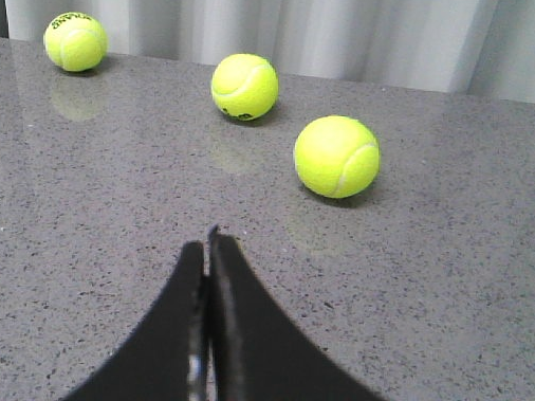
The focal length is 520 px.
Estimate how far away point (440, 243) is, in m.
0.389
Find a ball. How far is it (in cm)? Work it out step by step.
Pixel: (336, 157)
Endpoints: (293, 157), (380, 157)
Apparent size = 380 − 293 = 87 px
Actual size ≈ 6.6 cm
Distance from the camera = focal length × actual size ÷ apparent size = 520 × 6.6 ÷ 87 = 39.4 cm
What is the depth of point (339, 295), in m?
0.339
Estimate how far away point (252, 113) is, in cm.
51.2
